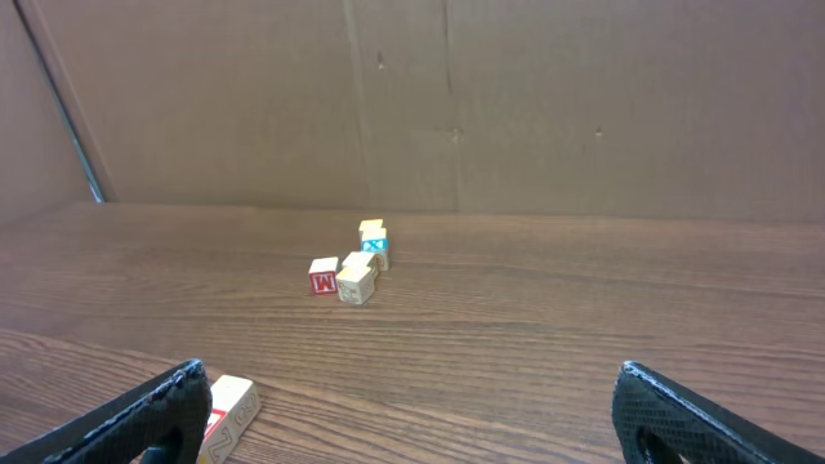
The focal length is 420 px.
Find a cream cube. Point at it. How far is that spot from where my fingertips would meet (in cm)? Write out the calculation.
Where the fingertips would meet: at (407, 383), depth ≈ 9.5 cm
Cream cube: at (356, 288), depth ≈ 44.4 cm
Ahead = object depth - fingertip depth = 44.4 - 9.5 = 34.9 cm
Right of the fingertips ≈ -5.5 cm
Down from the fingertips ≈ 2.7 cm
Distance = √(ahead² + right² + down²) = √(34.9² + (-5.5)² + 2.7²) = 35.4 cm
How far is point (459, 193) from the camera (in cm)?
63.7
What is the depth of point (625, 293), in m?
0.420
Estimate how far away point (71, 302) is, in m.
0.526
